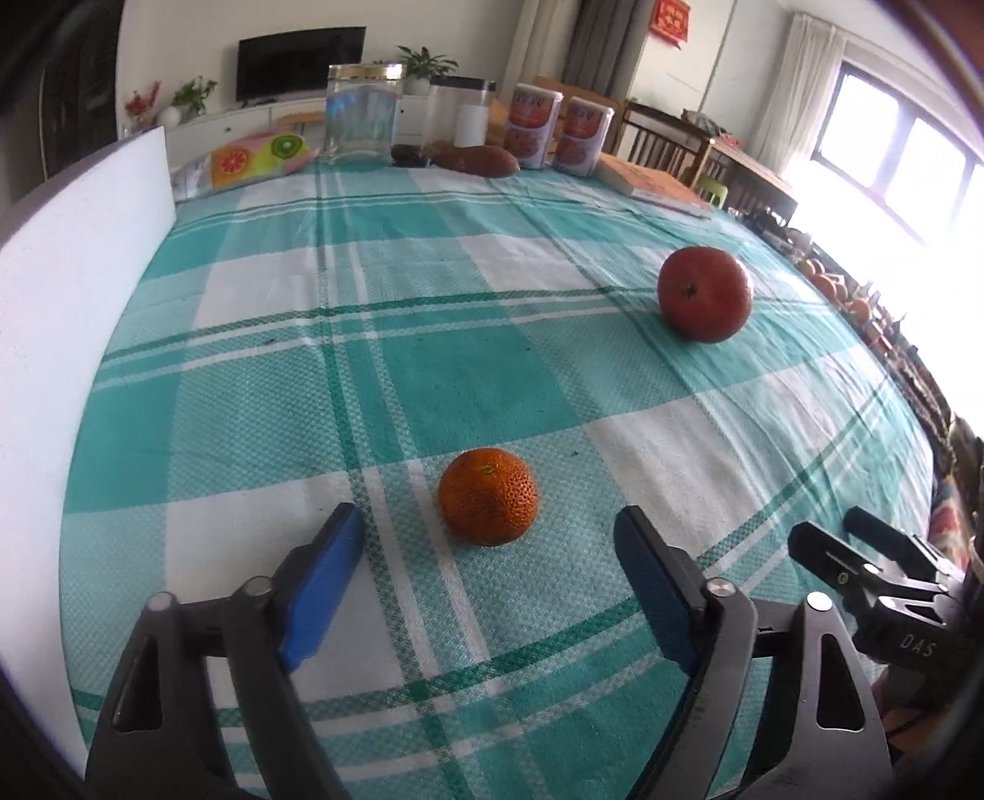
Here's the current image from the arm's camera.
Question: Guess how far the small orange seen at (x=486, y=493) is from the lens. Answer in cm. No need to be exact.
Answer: 11 centimetres

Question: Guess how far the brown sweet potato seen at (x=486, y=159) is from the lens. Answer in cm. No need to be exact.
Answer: 35 centimetres

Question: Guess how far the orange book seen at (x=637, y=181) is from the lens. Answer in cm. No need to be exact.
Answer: 46 centimetres

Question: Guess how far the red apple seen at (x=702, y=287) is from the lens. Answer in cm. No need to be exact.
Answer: 20 centimetres

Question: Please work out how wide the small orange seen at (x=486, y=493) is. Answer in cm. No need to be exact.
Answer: 3 centimetres

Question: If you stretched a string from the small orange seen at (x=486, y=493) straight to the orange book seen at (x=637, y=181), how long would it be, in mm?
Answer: 548 millimetres

